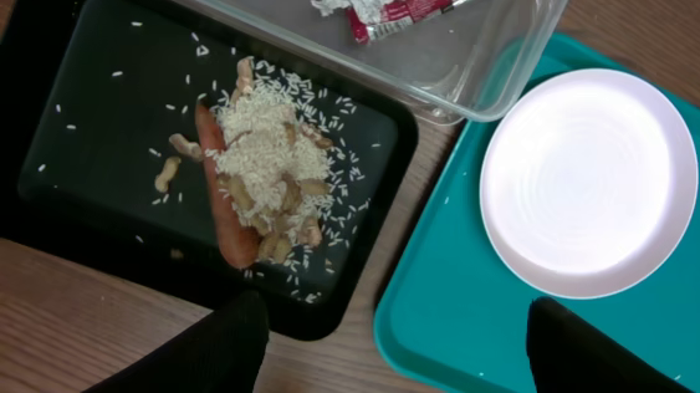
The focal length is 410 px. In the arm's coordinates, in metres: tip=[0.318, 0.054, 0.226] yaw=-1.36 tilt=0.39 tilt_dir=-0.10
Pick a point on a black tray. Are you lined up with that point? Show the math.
Black tray: pixel (78, 6)
Where the gripper would land: (362, 187)
Error right in the image ≈ -0.204 m
Error up in the image ≈ 0.133 m
Image right, in the arm's axes = (cos(yaw), sin(yaw)) = (cos(-1.36), sin(-1.36)) = (0.209, -0.978)
Image up, in the arm's axes = (-sin(yaw), cos(yaw)) = (0.978, 0.209)
Move = error right * image right + error up * image up = -0.204 * (0.209, -0.978) + 0.133 * (0.978, 0.209) = (0.087, 0.227) m
New position = tip + move = (0.318, 0.054) + (0.087, 0.227) = (0.405, 0.281) m
Length of the move = sqrt(0.087^2 + 0.227^2) = 0.243 m
Lined up (within 0.02 m)? 0.243 >= 0.02, so no
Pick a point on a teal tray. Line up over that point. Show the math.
Teal tray: pixel (451, 314)
Where the gripper would land: (362, 187)
Error right in the image ≈ 0.077 m
Error up in the image ≈ -0.109 m
Image right, in the arm's axes = (cos(yaw), sin(yaw)) = (cos(-1.36), sin(-1.36)) = (0.209, -0.978)
Image up, in the arm's axes = (-sin(yaw), cos(yaw)) = (0.978, 0.209)
Move = error right * image right + error up * image up = 0.077 * (0.209, -0.978) + (-0.109) * (0.978, 0.209) = (-0.091, -0.098) m
New position = tip + move = (0.318, 0.054) + (-0.091, -0.098) = (0.227, -0.044) m
Length of the move = sqrt((-0.091)^2 + (-0.098)^2) = 0.134 m
Lined up before moving (within 0.02 m)? 0.134 >= 0.02, so no
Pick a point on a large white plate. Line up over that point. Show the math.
Large white plate: pixel (589, 174)
Where the gripper would land: (362, 187)
Error right in the image ≈ 0.191 m
Error up in the image ≈ 0.010 m
Image right, in the arm's axes = (cos(yaw), sin(yaw)) = (cos(-1.36), sin(-1.36)) = (0.209, -0.978)
Image up, in the arm's axes = (-sin(yaw), cos(yaw)) = (0.978, 0.209)
Move = error right * image right + error up * image up = 0.191 * (0.209, -0.978) + 0.010 * (0.978, 0.209) = (0.050, -0.185) m
New position = tip + move = (0.318, 0.054) + (0.050, -0.185) = (0.368, -0.131) m
Length of the move = sqrt(0.050^2 + (-0.185)^2) = 0.192 m
Lined up before moving (within 0.02 m)? 0.192 >= 0.02, so no
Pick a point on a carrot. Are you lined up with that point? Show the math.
Carrot: pixel (239, 239)
Where the gripper would land: (362, 187)
Error right in the image ≈ -0.089 m
Error up in the image ≈ -0.034 m
Image right, in the arm's axes = (cos(yaw), sin(yaw)) = (cos(-1.36), sin(-1.36)) = (0.209, -0.978)
Image up, in the arm's axes = (-sin(yaw), cos(yaw)) = (0.978, 0.209)
Move = error right * image right + error up * image up = -0.089 * (0.209, -0.978) + (-0.034) * (0.978, 0.209) = (-0.052, 0.080) m
New position = tip + move = (0.318, 0.054) + (-0.052, 0.080) = (0.266, 0.134) m
Length of the move = sqrt((-0.052)^2 + 0.080^2) = 0.095 m
Lined up (within 0.02 m)? 0.095 >= 0.02, so no
